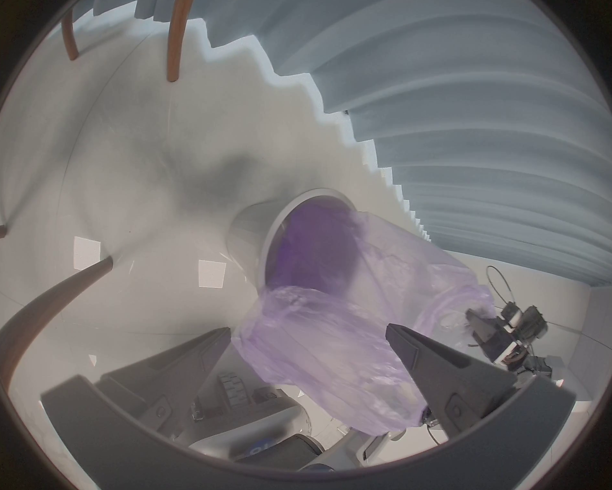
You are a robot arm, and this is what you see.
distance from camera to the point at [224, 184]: 35.0 cm
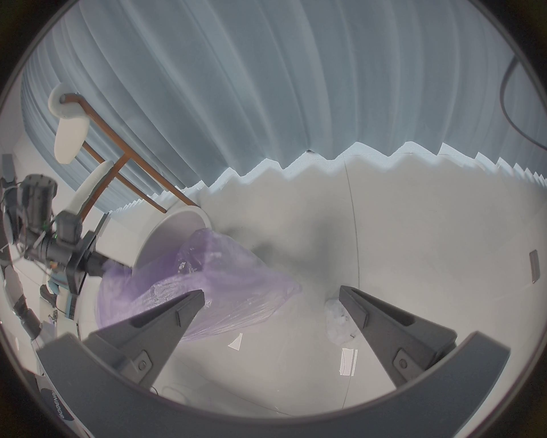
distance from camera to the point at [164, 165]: 63.2 cm
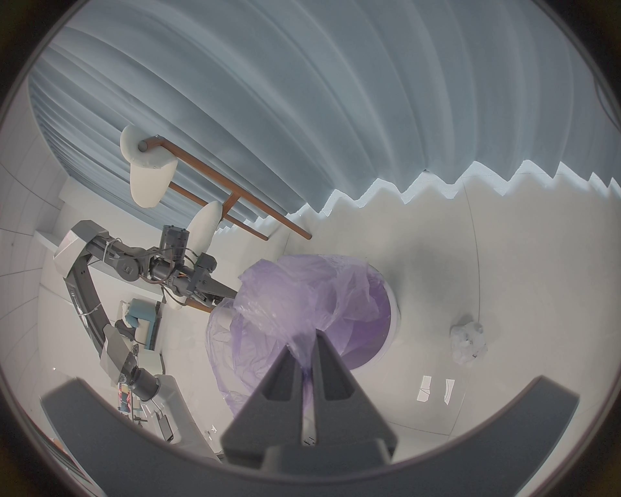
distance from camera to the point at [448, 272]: 38.2 cm
